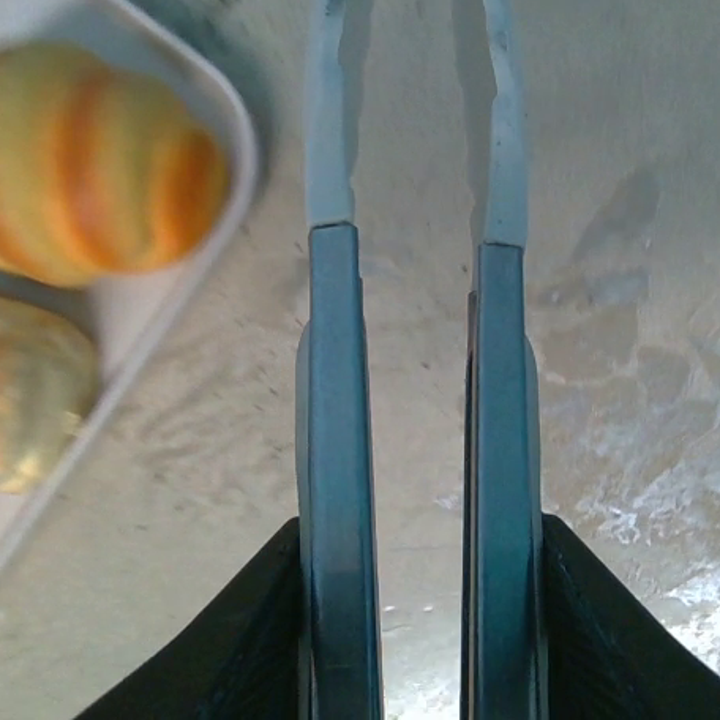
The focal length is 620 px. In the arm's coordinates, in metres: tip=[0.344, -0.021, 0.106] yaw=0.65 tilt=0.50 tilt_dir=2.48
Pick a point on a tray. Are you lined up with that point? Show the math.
Tray: pixel (19, 0)
Going straight down, the gripper lands at: (423, 548)
Error right in the picture ≈ -0.148 m
Error up in the picture ≈ 0.148 m
Picture right, in the arm's axes = (cos(yaw), sin(yaw)) = (cos(0.65), sin(0.65)) = (0.796, 0.605)
Picture up, in the arm's axes = (-sin(yaw), cos(yaw)) = (-0.605, 0.796)
Move = error right · picture right + error up · picture up = -0.148 · (0.796, 0.605) + 0.148 · (-0.605, 0.796) = (-0.207, 0.028) m
New position = tip + move = (0.344, -0.021) + (-0.207, 0.028) = (0.137, 0.007) m
Length of the move = √((-0.207)² + 0.028²) = 0.209 m
Lined up (within 0.02 m)? 0.209 ≥ 0.02, so no
